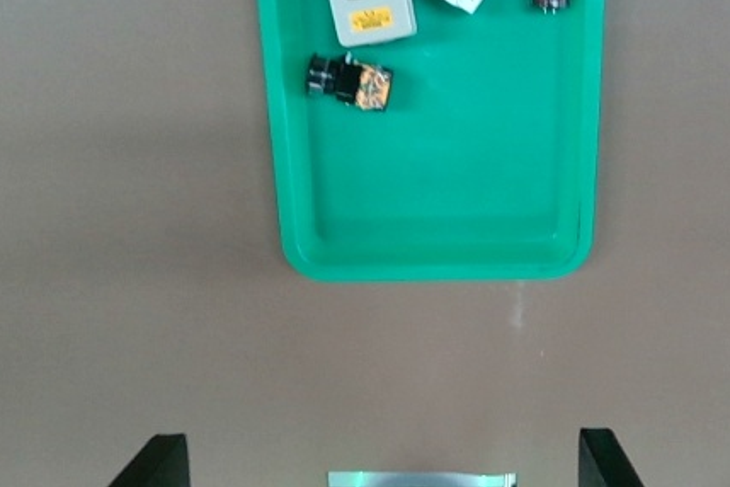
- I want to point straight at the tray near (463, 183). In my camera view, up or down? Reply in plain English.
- In the camera picture, the jaws need to travel toward the tray by going up.
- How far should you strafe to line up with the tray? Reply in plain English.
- Taken left-right from the claw, the tray is located 0.039 meters right.
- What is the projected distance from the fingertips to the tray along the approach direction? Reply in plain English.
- The axial distance from the jaws to the tray is 0.410 meters.
